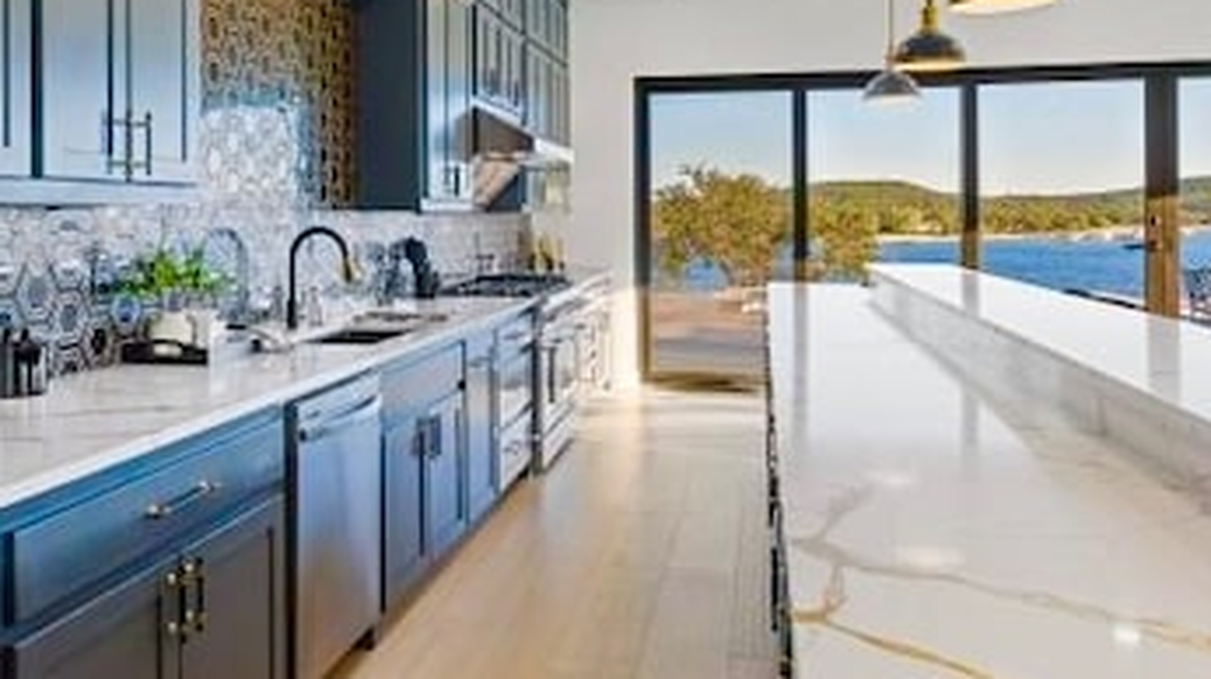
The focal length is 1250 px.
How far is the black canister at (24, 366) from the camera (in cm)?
260.9
